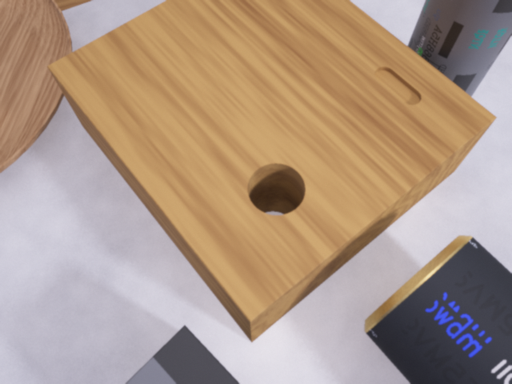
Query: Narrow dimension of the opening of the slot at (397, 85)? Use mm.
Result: 12
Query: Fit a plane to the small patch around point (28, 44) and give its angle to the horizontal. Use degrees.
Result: 0
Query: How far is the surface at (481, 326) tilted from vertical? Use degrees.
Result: 77
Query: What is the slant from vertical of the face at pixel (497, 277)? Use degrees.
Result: 63
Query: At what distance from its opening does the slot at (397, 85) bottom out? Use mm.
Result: 3
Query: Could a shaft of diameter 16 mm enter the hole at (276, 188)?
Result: Yes
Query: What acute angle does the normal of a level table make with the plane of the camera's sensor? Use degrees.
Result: 64
